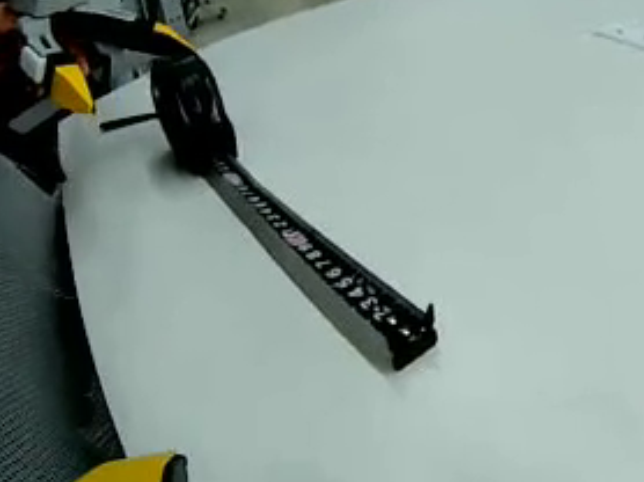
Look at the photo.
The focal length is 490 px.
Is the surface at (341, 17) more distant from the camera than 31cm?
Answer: Yes.
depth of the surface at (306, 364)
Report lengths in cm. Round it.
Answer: ~22cm.
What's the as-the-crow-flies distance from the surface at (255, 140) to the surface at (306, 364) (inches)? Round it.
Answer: ~9in.
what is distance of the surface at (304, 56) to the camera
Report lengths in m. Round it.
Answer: ~0.50m.
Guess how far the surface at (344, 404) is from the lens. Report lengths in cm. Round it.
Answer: ~20cm.
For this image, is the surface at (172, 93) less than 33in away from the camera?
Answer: Yes.
